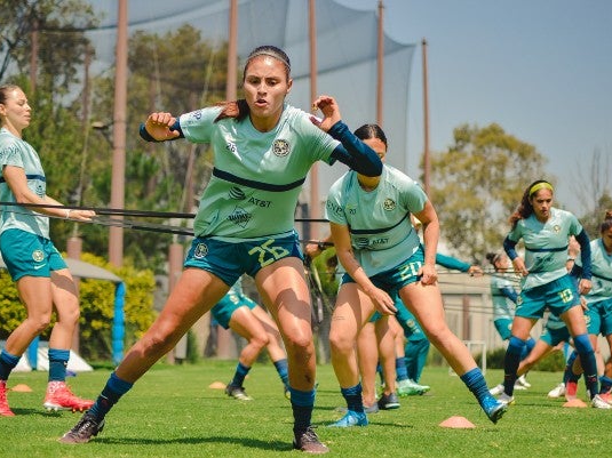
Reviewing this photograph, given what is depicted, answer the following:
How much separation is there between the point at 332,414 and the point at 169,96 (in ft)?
88.3

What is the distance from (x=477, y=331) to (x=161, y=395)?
21.2m

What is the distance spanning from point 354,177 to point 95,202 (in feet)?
86.8

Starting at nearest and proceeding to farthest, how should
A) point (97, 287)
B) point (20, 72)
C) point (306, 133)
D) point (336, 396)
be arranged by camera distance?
1. point (306, 133)
2. point (336, 396)
3. point (97, 287)
4. point (20, 72)

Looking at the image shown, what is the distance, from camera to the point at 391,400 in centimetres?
992

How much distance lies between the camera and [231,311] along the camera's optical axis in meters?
11.6

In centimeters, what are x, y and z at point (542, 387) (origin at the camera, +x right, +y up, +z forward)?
(355, -238, 1640)

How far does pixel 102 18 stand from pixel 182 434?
2418 centimetres

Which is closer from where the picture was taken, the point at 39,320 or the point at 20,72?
the point at 39,320

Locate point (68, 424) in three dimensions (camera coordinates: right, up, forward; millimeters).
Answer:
(-1554, -1278, 7125)

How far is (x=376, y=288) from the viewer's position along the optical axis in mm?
7246

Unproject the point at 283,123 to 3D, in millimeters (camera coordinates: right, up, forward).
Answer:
(-122, 561, 5820)

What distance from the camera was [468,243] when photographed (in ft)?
164

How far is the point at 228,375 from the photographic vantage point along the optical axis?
1888 cm

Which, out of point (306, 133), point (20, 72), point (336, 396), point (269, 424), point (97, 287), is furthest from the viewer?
point (20, 72)

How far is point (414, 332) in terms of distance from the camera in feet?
43.3

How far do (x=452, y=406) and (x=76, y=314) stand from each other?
4028 millimetres

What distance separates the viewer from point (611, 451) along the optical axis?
6.28 meters

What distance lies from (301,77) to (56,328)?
2424cm

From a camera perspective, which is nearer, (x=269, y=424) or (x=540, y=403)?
(x=269, y=424)

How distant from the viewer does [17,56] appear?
29.2 meters

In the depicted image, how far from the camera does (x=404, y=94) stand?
114ft

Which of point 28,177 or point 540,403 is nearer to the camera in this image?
point 28,177
